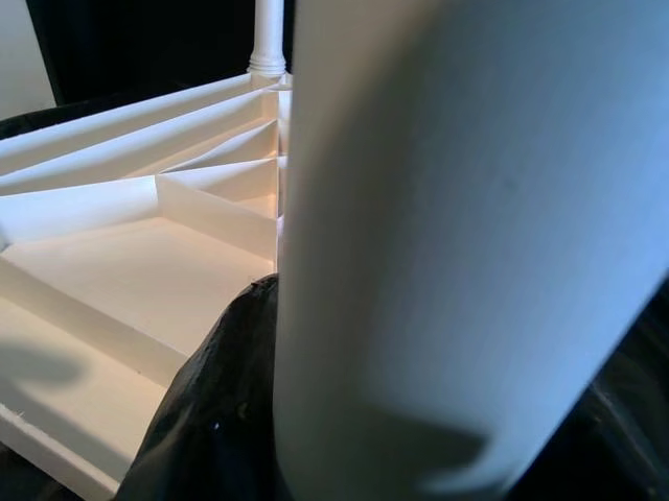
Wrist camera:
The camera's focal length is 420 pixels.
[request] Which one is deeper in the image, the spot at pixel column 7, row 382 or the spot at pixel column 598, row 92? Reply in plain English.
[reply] the spot at pixel column 7, row 382
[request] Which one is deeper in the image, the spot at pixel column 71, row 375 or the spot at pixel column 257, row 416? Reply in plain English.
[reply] the spot at pixel column 71, row 375
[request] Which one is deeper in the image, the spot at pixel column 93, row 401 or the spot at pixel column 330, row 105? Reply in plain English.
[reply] the spot at pixel column 93, row 401
